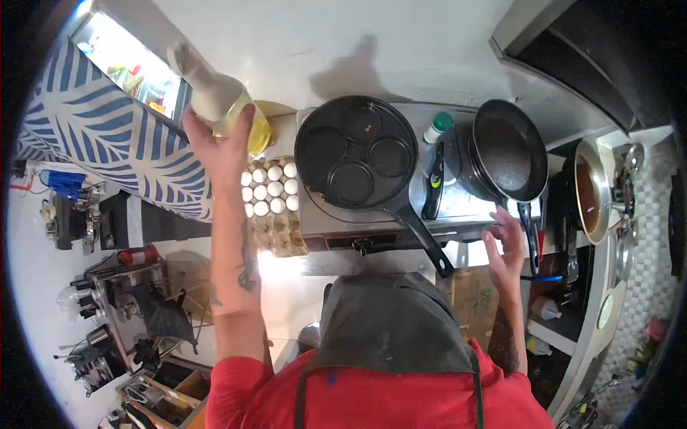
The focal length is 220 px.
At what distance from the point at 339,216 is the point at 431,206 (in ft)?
0.70

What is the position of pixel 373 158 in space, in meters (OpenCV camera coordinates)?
(0.057, -0.146, 0.472)

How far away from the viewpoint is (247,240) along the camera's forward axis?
0.32 meters

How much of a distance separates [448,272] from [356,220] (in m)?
0.23

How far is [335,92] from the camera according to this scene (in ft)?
1.84

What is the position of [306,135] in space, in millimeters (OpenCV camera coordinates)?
(-93, -201, 465)

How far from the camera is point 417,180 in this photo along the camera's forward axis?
1.660 ft

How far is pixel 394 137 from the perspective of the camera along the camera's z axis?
18.60 inches

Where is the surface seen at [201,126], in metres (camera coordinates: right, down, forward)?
(-0.188, -0.126, 0.217)

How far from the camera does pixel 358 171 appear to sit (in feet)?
1.55

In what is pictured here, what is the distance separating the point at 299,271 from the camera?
1354mm

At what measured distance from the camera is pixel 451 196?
19.68 inches

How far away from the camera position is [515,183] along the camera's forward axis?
1.548ft

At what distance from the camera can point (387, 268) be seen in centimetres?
68.0
